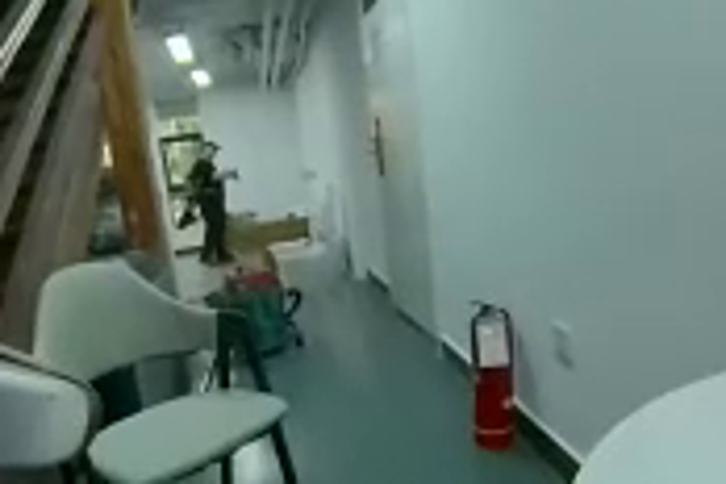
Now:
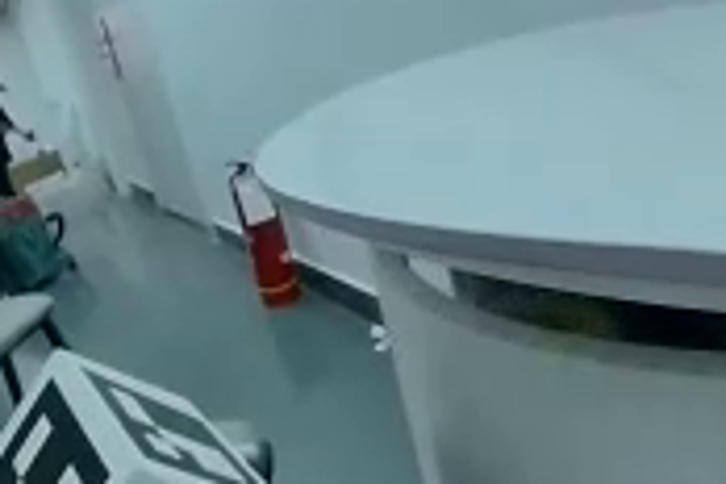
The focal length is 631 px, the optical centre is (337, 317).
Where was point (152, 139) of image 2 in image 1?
[400, 240]
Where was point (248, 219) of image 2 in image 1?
[480, 357]
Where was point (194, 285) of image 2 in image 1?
[409, 391]
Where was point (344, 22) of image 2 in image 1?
[622, 210]
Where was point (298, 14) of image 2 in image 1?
[576, 185]
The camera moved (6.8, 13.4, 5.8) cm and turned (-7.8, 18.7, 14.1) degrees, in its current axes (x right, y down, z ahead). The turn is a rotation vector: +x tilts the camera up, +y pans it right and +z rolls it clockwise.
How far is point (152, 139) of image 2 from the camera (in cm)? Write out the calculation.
Same point in image 1: (400, 240)
Lens distortion: too large to triangulate
Depth by eye: about 320.6 cm
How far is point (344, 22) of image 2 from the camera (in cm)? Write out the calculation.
Same point in image 1: (622, 210)
Lens distortion: too large to triangulate
Depth by eye: about 128.1 cm
